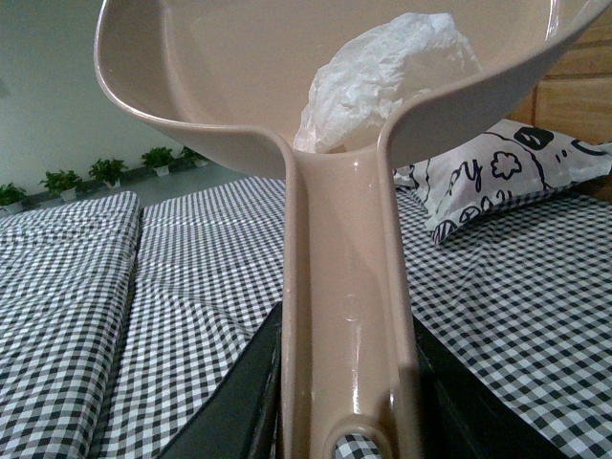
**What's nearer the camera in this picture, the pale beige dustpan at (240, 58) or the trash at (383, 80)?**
trash

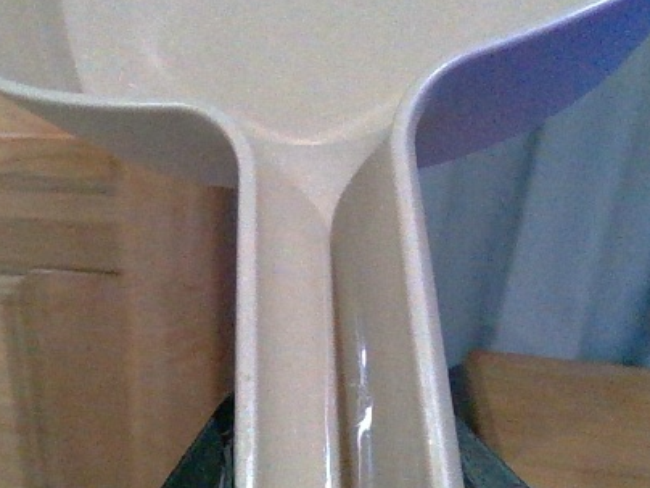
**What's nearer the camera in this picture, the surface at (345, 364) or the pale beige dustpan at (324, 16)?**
surface at (345, 364)

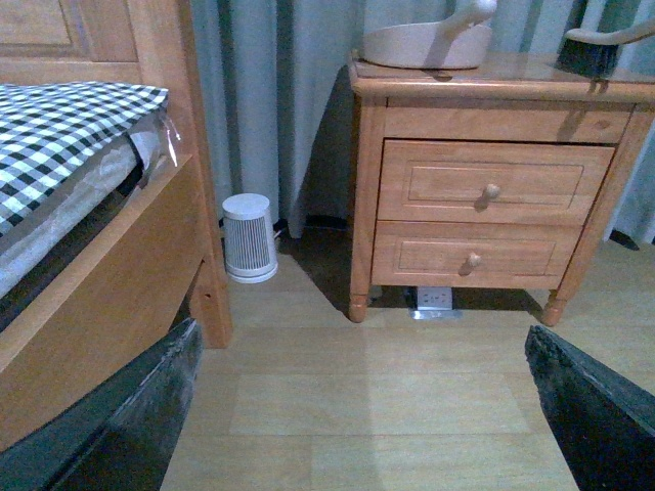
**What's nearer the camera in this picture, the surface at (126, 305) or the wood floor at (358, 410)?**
surface at (126, 305)

